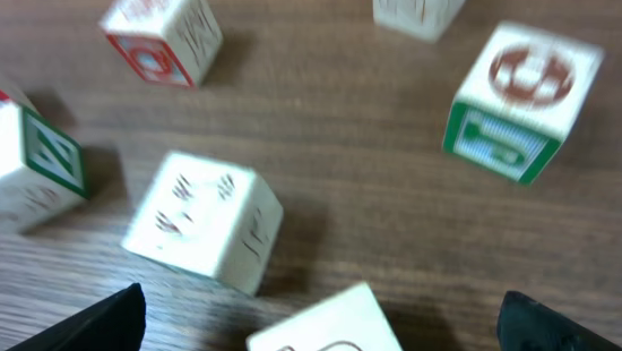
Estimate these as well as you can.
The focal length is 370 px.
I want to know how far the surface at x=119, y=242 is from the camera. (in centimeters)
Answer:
13.5 cm.
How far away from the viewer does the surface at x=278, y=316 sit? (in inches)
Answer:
4.5 in.
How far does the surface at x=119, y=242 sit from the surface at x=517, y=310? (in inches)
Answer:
5.1 in.
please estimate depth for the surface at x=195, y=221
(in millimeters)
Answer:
99 mm.
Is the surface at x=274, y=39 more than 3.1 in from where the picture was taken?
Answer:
Yes.
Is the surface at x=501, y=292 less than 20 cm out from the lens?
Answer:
Yes.
